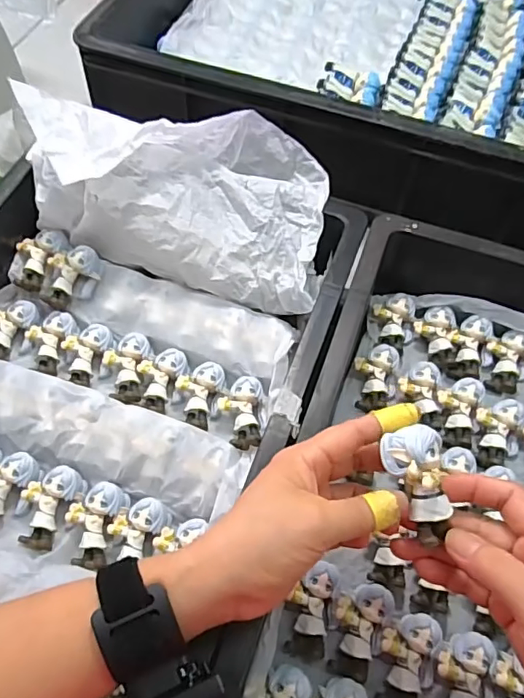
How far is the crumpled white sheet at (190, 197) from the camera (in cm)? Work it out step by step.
Opposite edges: (29, 155), (329, 196)
True span ≈ 27.3 cm
Span in pixels = sqrt((329 - 29)^2 + (196 - 155)^2) = 303 px
Focal length ≈ 530 px
Depth = focal length * true span / span in pixels = 530 * 27.3 / 303 = 47.8 cm
